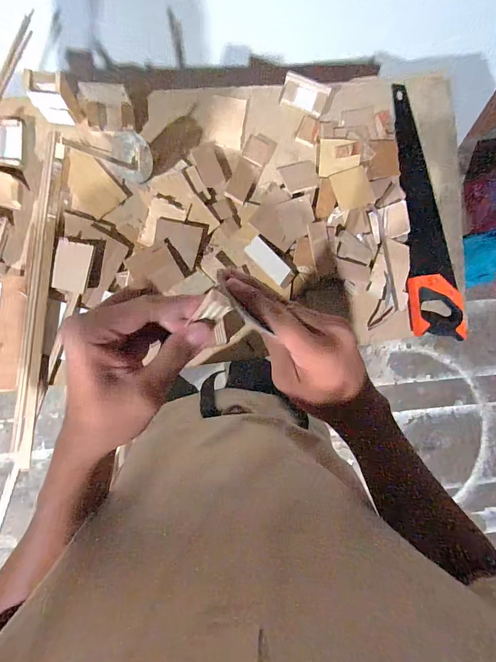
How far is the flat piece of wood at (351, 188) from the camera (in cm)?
68.5
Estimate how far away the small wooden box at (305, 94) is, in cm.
67.4
